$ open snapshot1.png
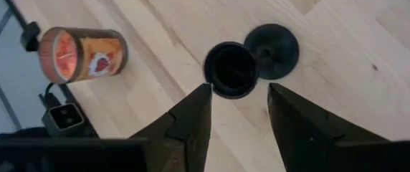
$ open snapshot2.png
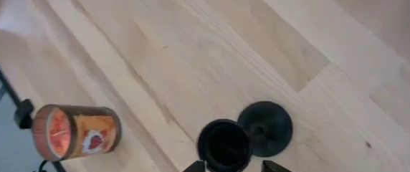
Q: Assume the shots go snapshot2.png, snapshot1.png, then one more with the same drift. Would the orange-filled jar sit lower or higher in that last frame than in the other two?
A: Higher.
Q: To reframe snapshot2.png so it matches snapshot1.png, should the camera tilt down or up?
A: Down.
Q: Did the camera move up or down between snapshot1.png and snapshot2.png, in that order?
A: Up.
